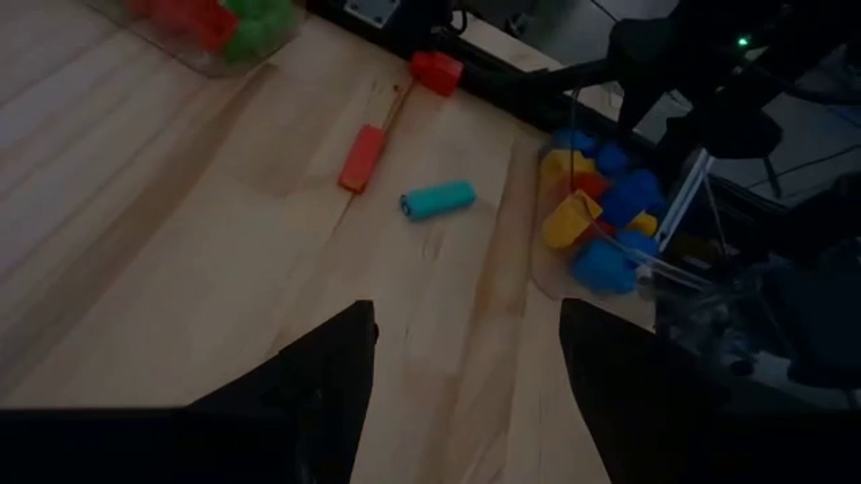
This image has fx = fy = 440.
<question>To approach the red block seen at [369, 143] from the side away from the blue block seen at [611, 160], do I come in from the right or left, in the camera view?</question>
<answer>left</answer>
<question>If this photo were rotated a quarter turn anticlockwise, which part would the yellow block seen at [567, 223] end up in, bottom or top?</question>
<answer>top</answer>
<question>If a tool sits on the right side of the red block seen at [369, 143] in the camera's view and pushes it sideways, will the red block seen at [369, 143] move away from the gripper?</question>
<answer>yes</answer>
<question>The yellow block seen at [567, 223] lands on which side, left or right, if the image is flipped side-to-side?</question>
<answer>left</answer>
